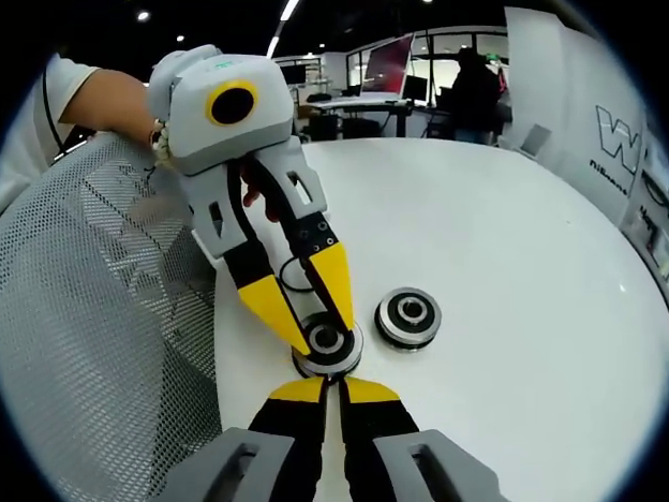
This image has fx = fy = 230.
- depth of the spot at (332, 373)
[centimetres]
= 11.0
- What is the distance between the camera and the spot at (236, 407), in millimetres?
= 104
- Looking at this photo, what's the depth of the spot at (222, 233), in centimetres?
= 11.8
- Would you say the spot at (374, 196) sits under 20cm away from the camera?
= no
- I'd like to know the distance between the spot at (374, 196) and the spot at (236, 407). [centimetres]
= 27.3
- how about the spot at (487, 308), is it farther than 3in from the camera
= yes
